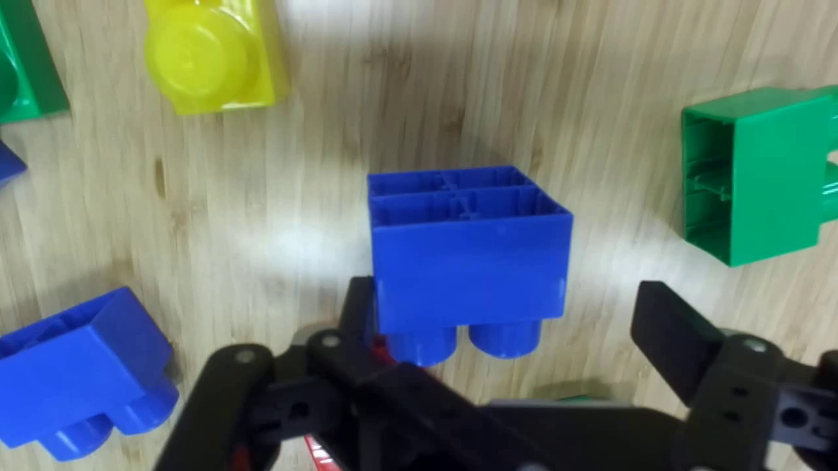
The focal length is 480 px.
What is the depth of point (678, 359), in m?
0.135
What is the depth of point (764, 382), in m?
0.095
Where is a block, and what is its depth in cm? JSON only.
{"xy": [472, 272], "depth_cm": 14.4}
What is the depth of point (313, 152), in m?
0.195
